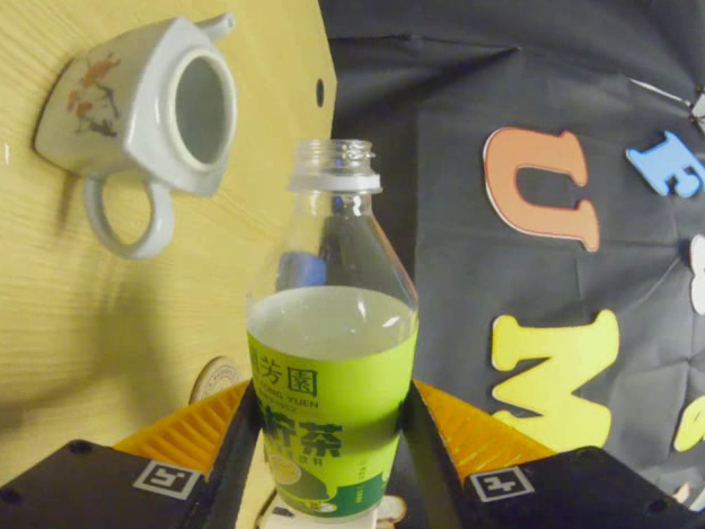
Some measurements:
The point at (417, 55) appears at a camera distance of 81.2 cm.
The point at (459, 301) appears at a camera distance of 65.6 cm.
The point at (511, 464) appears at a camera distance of 7.8 cm.
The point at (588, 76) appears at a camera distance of 82.0 cm.
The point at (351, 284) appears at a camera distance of 10.7 cm.
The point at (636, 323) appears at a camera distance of 63.0 cm.
